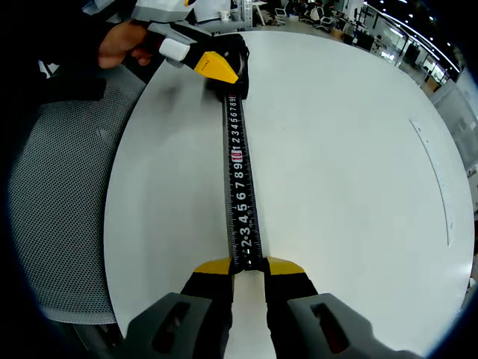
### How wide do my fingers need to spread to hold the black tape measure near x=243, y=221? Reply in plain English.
To fit around the black tape measure near x=243, y=221, the fingers should spread 2.3 centimeters.

